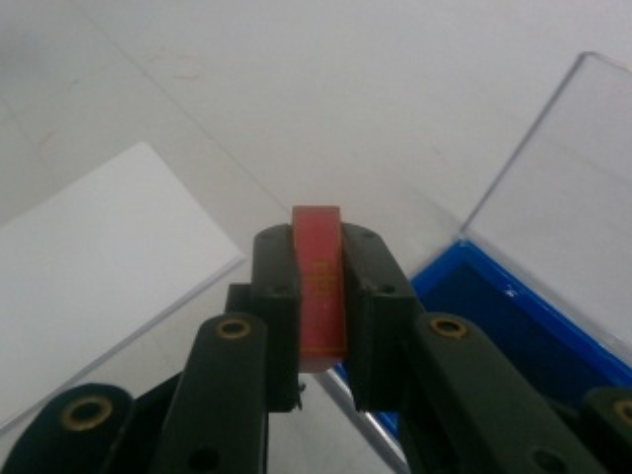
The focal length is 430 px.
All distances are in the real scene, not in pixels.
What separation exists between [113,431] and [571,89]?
0.300 metres

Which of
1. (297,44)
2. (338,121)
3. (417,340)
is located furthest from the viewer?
(297,44)

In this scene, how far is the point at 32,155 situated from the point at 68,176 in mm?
37

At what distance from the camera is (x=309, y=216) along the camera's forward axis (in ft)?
0.347

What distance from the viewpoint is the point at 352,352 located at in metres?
0.084

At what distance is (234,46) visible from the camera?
1.009 feet

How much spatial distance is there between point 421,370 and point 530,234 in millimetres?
172

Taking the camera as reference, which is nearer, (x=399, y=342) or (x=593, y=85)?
(x=399, y=342)

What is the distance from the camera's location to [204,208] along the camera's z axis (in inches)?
9.07

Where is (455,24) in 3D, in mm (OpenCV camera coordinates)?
(96, -148, 308)

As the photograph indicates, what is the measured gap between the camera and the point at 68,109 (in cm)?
28.1

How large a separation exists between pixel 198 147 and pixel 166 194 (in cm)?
3.9

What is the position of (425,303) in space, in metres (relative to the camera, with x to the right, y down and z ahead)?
(0.045, 0.027, 0.182)

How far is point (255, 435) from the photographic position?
0.049m

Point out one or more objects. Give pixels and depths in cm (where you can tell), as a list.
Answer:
- clear plastic lid (603, 196)
- pale bench (273, 89): 28.0 cm

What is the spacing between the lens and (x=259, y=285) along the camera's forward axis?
0.261 feet

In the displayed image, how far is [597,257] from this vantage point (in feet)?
0.679

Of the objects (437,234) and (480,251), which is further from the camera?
(437,234)
